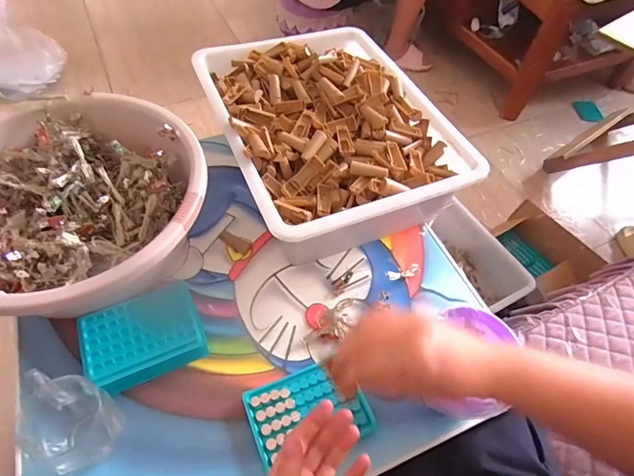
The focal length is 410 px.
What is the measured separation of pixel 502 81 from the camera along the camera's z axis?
5.639ft

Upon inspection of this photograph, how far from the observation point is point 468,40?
5.727 ft

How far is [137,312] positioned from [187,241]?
13.8 cm

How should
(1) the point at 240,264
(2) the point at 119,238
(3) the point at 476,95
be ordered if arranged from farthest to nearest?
(3) the point at 476,95 > (1) the point at 240,264 > (2) the point at 119,238

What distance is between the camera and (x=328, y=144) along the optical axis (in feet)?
1.86

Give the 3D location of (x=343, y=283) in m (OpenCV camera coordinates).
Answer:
(0.037, 0.064, 0.573)

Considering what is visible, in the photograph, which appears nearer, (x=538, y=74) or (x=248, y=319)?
(x=248, y=319)

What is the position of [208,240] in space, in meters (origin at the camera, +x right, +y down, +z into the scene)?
(-0.162, 0.004, 0.603)

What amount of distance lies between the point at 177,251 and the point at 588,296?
0.70m

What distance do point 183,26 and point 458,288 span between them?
1.95 meters

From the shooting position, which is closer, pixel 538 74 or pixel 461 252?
pixel 461 252

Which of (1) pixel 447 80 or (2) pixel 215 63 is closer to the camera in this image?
(2) pixel 215 63

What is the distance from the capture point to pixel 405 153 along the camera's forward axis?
0.59 metres

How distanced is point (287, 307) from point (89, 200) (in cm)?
30.6

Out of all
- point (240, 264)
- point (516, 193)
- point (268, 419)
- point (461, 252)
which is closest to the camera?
point (268, 419)

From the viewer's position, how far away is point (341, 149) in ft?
1.88

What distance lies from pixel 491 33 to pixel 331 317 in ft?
5.69

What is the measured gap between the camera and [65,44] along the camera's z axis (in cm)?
170.8

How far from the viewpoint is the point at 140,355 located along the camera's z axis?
1.512ft

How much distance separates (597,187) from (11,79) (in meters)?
2.40

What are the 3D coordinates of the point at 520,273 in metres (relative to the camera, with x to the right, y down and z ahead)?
(0.478, 0.084, 0.952)

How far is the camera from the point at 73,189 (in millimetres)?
534

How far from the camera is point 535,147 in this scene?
1.59 meters
